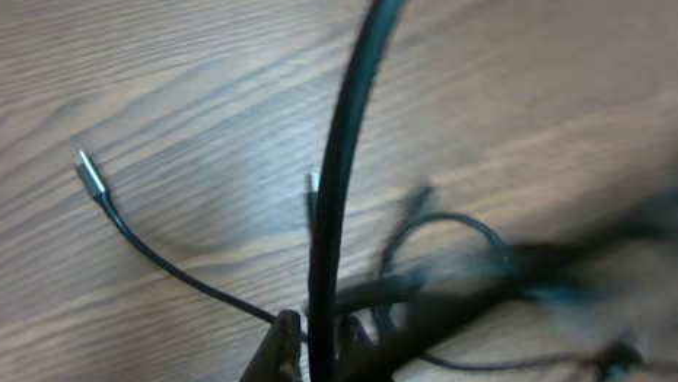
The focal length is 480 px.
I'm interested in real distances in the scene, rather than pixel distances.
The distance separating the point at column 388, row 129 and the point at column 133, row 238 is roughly 18.4 centimetres.
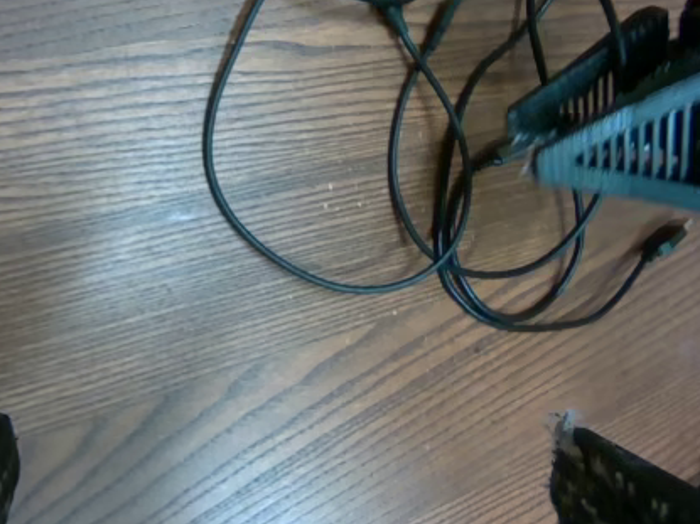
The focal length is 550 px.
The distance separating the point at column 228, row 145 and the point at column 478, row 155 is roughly 15.4 centimetres.
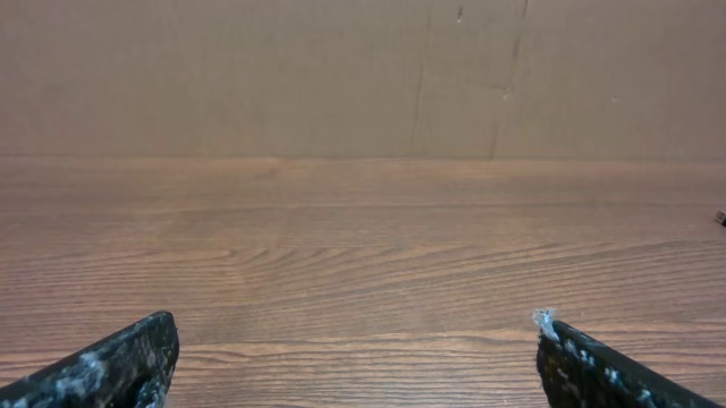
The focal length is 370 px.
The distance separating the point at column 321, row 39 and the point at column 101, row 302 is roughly 42.5 centimetres.
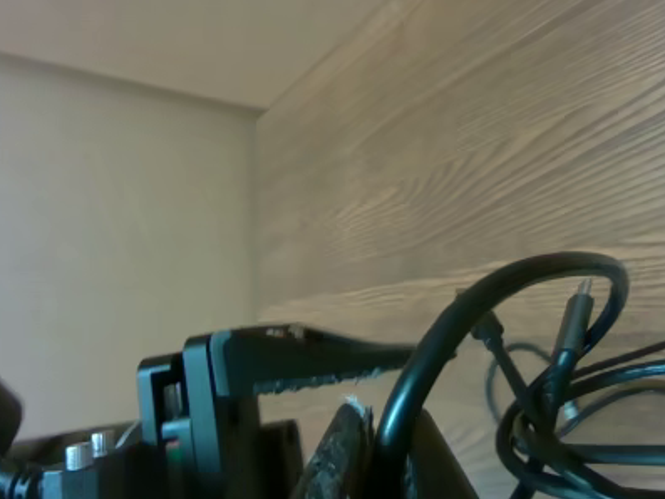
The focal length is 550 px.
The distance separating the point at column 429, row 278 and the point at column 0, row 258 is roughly 67.1 centimetres.
